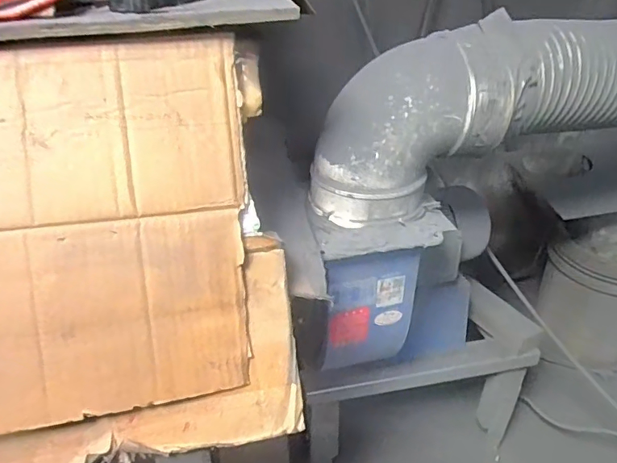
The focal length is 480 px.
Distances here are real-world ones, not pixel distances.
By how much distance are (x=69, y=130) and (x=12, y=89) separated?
0.069m

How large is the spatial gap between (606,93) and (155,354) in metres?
0.669

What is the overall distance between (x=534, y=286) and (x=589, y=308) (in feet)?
1.085

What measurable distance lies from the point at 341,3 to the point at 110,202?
1.010 m

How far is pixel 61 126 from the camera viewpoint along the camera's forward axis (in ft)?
1.339

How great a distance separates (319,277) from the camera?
1.792ft

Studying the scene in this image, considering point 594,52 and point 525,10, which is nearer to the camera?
point 594,52

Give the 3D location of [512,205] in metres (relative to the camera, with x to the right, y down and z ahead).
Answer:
(0.667, -0.086, 1.626)

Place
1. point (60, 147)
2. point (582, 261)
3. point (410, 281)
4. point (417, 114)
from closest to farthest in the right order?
point (60, 147) → point (417, 114) → point (410, 281) → point (582, 261)

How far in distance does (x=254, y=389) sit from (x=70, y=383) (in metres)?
0.166

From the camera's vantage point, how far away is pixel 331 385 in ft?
3.140

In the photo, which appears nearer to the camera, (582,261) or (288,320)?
(288,320)

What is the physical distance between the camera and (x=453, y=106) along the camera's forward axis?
0.608 meters

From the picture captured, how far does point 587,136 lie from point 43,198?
1.601 meters

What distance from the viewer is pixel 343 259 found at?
649 millimetres

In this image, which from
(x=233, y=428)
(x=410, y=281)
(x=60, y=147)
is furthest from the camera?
(x=410, y=281)

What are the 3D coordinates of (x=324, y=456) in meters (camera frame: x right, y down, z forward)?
(0.034, 0.496, 1.063)

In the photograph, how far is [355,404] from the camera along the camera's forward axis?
3.865 feet

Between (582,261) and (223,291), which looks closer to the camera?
(223,291)

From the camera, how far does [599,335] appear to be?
1.321m

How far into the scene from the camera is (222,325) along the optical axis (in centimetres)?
45.0

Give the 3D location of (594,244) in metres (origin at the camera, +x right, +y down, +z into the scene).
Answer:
(0.707, 0.031, 1.244)

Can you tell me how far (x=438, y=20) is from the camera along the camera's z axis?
1253 millimetres
